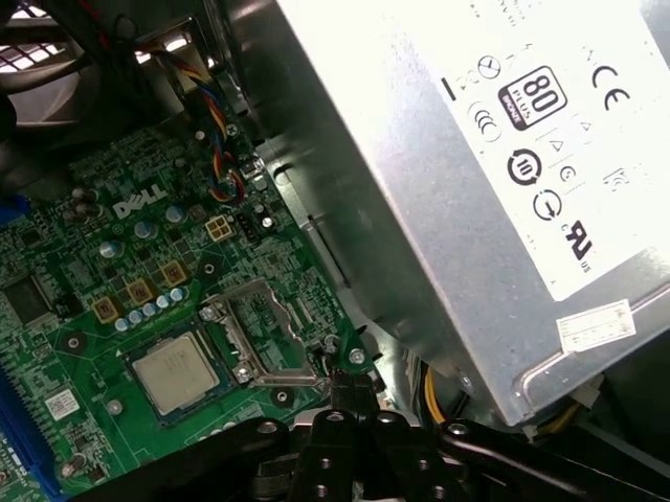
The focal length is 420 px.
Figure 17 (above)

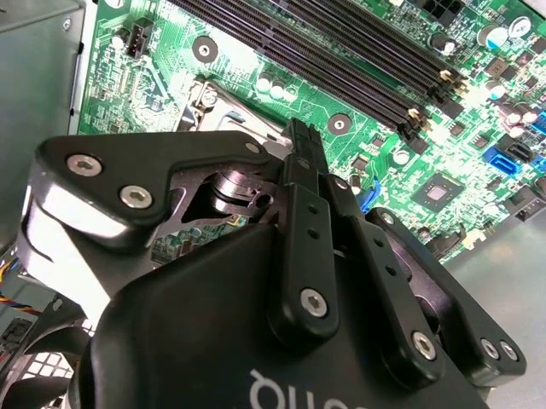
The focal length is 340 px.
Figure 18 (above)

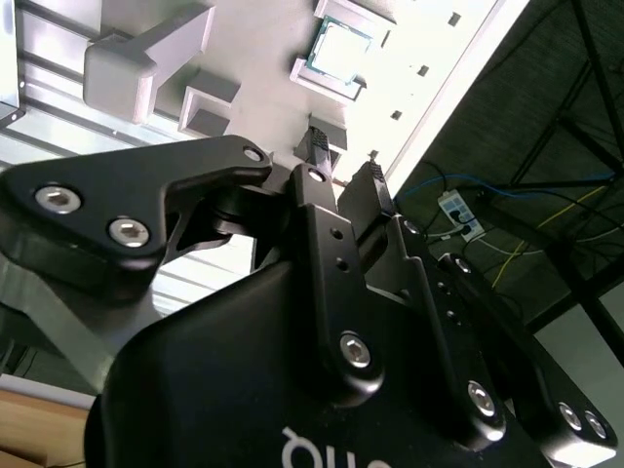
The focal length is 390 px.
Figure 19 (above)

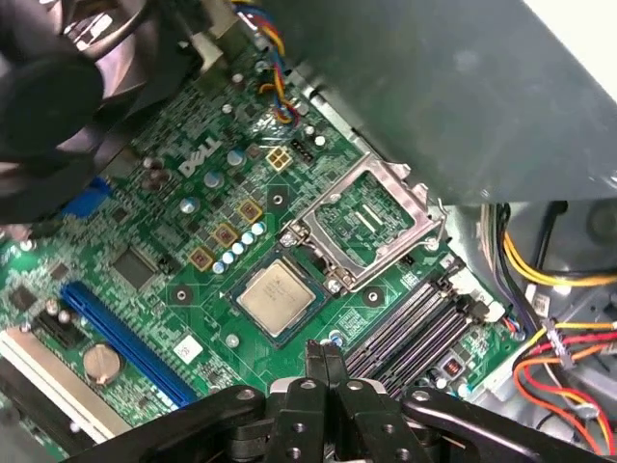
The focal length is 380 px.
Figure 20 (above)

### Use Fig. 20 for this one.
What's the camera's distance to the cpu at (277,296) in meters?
0.206

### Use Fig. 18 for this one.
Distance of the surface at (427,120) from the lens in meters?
0.155

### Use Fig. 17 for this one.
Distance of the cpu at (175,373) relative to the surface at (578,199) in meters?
0.187

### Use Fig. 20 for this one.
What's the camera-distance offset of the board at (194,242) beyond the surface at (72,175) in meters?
0.060

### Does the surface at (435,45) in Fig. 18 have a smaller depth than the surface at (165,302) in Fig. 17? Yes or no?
Yes

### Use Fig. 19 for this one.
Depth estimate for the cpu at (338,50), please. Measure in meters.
0.277

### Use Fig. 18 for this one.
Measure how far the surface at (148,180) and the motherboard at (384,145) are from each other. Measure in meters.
0.136

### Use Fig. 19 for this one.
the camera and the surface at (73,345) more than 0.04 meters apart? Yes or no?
Yes

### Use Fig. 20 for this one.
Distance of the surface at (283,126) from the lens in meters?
0.207

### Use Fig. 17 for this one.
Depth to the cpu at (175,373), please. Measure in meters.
0.201

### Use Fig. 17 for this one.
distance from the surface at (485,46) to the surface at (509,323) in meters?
0.051

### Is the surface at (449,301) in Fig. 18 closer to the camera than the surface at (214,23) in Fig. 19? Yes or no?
Yes

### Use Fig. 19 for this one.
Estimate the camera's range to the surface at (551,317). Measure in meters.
1.646

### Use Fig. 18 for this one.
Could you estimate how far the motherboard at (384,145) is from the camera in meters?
0.179

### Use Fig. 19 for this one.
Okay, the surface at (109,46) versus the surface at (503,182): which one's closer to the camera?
surface at (109,46)

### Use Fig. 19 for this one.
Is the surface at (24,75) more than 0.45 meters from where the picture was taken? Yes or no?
No

